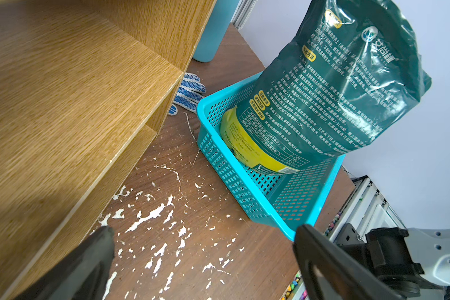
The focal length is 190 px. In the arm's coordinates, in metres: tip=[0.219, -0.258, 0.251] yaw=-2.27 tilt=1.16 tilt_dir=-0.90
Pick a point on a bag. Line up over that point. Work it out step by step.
Bag: at (344, 81)
Spot straight below the gripper: (130, 264)
Gap right in the image ~ 0.223 m
Gap up in the image ~ 0.198 m
Image right, in the arm's axes = (cos(yaw), sin(yaw)) = (cos(-2.27), sin(-2.27)) = (-0.644, -0.765)
Image up, in the arm's axes = (-sin(yaw), cos(yaw)) = (0.765, -0.644)
Move = gap right * image right + gap up * image up = 0.223 * (-0.644, -0.765) + 0.198 * (0.765, -0.644) = (0.008, -0.298) m
New position = tip + move = (0.219, -0.258) + (0.008, -0.298) = (0.227, -0.556) m
Distance to move = sqrt(0.008**2 + (-0.298)**2) = 0.298 m
Lined up to begin with (within 0.02 m)? 0.298 >= 0.02, so no
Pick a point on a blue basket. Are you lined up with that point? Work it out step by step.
Blue basket: at (281, 202)
Spot straight below the gripper: (130, 264)
Gap right in the image ~ 0.272 m
Gap up in the image ~ 0.102 m
Image right, in the arm's axes = (cos(yaw), sin(yaw)) = (cos(-2.27), sin(-2.27)) = (-0.644, -0.765)
Image up, in the arm's axes = (-sin(yaw), cos(yaw)) = (0.765, -0.644)
Move = gap right * image right + gap up * image up = 0.272 * (-0.644, -0.765) + 0.102 * (0.765, -0.644) = (-0.097, -0.274) m
New position = tip + move = (0.219, -0.258) + (-0.097, -0.274) = (0.122, -0.532) m
Distance to move = sqrt((-0.097)**2 + (-0.274)**2) = 0.291 m
Lined up (within 0.02 m)? 0.291 >= 0.02, so no
